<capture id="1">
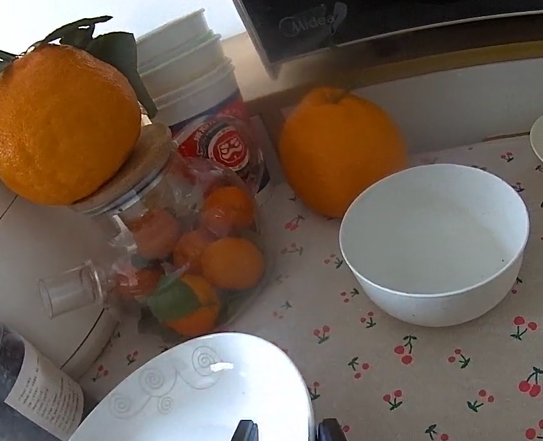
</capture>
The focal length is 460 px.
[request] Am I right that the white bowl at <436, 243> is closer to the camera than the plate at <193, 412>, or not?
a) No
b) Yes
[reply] a
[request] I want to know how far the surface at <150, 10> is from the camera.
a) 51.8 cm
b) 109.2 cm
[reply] a
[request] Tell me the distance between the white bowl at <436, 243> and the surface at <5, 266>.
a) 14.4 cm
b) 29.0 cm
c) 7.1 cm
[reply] b
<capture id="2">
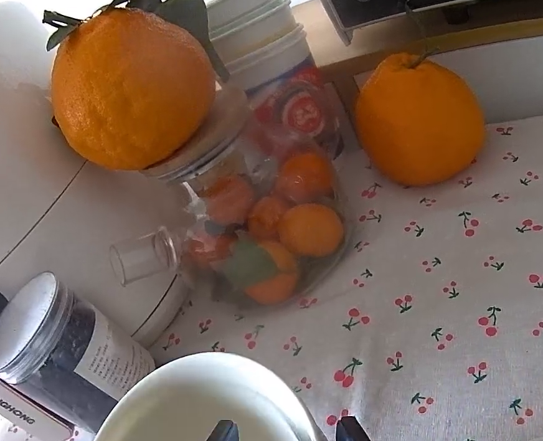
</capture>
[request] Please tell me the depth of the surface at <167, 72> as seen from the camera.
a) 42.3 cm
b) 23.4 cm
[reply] b
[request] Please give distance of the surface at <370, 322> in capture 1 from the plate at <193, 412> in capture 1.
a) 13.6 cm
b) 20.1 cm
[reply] a
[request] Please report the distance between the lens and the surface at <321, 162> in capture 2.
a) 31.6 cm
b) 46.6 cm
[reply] a
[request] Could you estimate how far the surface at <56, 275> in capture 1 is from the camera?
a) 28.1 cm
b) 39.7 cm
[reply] a
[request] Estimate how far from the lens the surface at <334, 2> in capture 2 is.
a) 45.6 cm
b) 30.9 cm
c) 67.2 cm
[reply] b
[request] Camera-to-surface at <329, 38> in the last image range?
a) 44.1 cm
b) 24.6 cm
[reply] a
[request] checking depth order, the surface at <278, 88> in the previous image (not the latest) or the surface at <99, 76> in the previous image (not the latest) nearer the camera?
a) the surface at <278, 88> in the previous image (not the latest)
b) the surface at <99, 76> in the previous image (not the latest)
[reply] b
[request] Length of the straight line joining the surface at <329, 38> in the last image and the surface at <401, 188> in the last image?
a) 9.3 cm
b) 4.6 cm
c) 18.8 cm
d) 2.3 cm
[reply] c
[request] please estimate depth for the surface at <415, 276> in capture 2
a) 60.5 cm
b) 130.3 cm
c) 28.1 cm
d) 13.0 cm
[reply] c
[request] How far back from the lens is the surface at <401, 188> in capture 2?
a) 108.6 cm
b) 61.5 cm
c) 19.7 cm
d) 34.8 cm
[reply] d
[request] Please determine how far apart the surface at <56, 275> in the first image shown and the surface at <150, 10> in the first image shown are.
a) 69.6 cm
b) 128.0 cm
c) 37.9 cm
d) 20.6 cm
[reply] c
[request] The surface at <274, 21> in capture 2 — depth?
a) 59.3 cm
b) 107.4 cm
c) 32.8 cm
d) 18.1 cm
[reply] c
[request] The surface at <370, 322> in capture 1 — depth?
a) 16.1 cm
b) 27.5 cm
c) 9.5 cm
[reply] b
